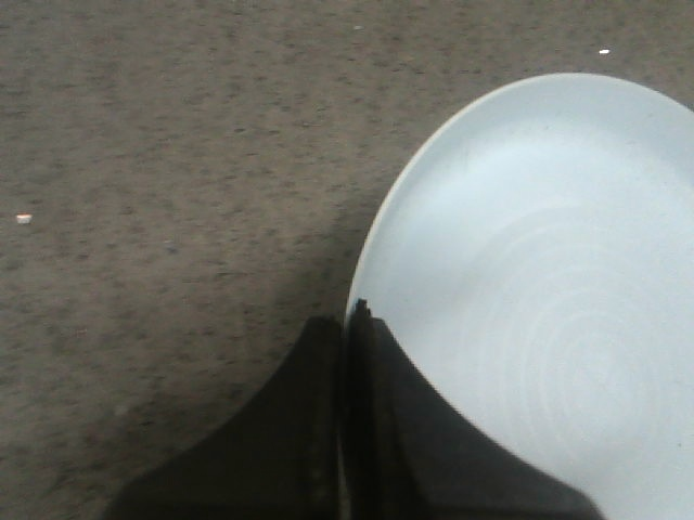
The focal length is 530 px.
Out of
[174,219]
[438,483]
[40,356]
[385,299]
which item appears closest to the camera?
[438,483]

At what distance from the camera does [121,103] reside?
0.784ft

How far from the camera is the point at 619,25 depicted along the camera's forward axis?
0.311 meters

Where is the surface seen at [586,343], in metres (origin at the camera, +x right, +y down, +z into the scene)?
(0.078, 0.035, 0.176)

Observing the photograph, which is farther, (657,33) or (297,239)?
(657,33)

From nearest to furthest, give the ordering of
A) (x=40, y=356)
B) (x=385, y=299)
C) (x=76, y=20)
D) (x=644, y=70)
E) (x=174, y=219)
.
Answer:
(x=385, y=299) < (x=40, y=356) < (x=174, y=219) < (x=76, y=20) < (x=644, y=70)

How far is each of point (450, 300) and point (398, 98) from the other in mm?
130

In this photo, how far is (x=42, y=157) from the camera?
0.221 metres

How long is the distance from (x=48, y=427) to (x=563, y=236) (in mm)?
184

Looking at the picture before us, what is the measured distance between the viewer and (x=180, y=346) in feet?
0.640

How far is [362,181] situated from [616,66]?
0.167 m

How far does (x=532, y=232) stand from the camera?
0.588ft

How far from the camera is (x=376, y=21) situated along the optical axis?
28.5 centimetres

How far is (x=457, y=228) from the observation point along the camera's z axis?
0.172 meters

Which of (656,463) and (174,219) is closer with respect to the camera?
(656,463)

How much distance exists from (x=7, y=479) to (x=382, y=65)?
23.1cm

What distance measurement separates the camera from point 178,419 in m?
0.184

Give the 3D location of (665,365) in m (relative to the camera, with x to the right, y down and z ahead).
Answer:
(0.107, 0.044, 0.181)

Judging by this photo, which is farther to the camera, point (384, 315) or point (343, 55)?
point (343, 55)

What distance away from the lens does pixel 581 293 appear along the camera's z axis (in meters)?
0.179

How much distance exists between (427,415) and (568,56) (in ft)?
0.888

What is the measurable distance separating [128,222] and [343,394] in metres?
0.138

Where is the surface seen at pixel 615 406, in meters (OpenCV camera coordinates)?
(0.087, 0.056, 0.175)
